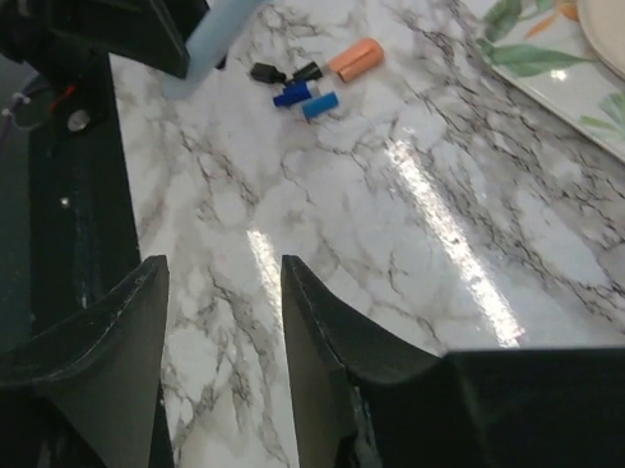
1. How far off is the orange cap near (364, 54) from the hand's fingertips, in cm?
31.7 centimetres, roughly.
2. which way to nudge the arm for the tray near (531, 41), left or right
Right, judging by the image.
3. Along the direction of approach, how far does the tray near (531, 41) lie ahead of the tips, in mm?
245 millimetres in the pointing direction.
